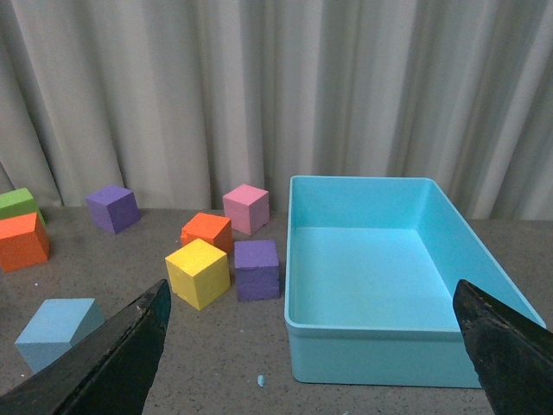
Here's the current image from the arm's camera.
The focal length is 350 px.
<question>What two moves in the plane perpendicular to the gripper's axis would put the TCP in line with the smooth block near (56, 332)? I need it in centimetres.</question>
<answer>left by 23.6 / down by 21.4</answer>
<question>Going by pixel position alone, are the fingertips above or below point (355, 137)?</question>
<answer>below</answer>
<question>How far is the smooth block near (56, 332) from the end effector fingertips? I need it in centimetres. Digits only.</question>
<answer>35.8</answer>
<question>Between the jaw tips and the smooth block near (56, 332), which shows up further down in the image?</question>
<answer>the smooth block near (56, 332)</answer>
